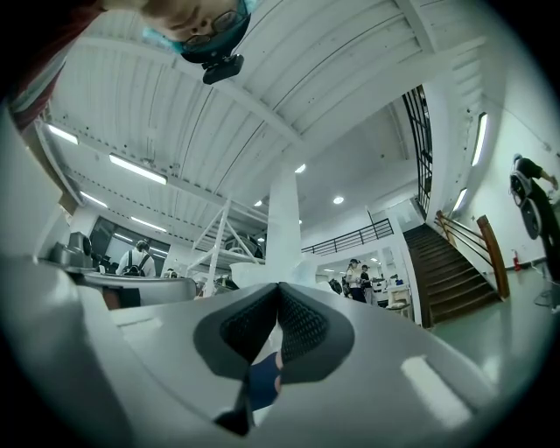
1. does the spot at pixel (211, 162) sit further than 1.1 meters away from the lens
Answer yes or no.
Yes
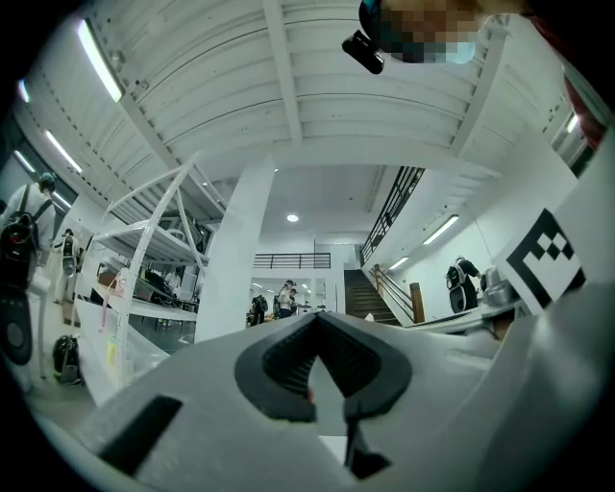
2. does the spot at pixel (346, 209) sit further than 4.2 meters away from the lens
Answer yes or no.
Yes
